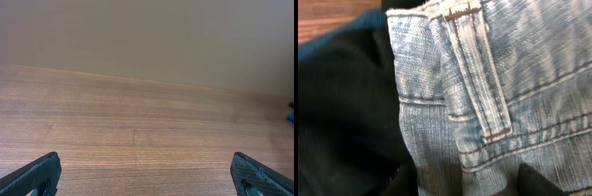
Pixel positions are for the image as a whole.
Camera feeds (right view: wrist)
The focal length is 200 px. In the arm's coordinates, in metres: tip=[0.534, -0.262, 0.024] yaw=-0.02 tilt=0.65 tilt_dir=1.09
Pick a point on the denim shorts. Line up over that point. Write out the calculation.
Denim shorts: pixel (552, 82)
Going straight down, the gripper lands at: (468, 174)
Gap right in the image: about 0.033 m
Gap up in the image: about 0.043 m
Image right, in the arm's axes = (cos(yaw), sin(yaw)) = (cos(-0.02), sin(-0.02)) = (1.000, -0.020)
Image up, in the arm's axes = (-sin(yaw), cos(yaw)) = (0.020, 1.000)
Move = gap right * image right + gap up * image up = 0.033 * (1.000, -0.020) + 0.043 * (0.020, 1.000) = (0.034, 0.042) m
Goal = tip + move = (0.534, -0.262) + (0.034, 0.042) = (0.568, -0.220) m
Length of the move = sqrt(0.034^2 + 0.042^2) = 0.054 m
Lined up before the move (within 0.02 m)? 0.054 >= 0.02, so no
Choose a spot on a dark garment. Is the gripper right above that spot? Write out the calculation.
Dark garment: pixel (334, 113)
Going straight down, the gripper lands at: (468, 174)
Gap right in the image: about -0.062 m
Gap up in the image: about 0.028 m
Image right, in the arm's axes = (cos(yaw), sin(yaw)) = (cos(-0.02), sin(-0.02)) = (1.000, -0.020)
Image up, in the arm's axes = (-sin(yaw), cos(yaw)) = (0.020, 1.000)
Move = gap right * image right + gap up * image up = -0.062 * (1.000, -0.020) + 0.028 * (0.020, 1.000) = (-0.061, 0.029) m
Goal = tip + move = (0.534, -0.262) + (-0.061, 0.029) = (0.473, -0.233) m
Length of the move = sqrt((-0.061)^2 + 0.029^2) = 0.068 m
Lined up (within 0.02 m)? 0.068 >= 0.02, so no
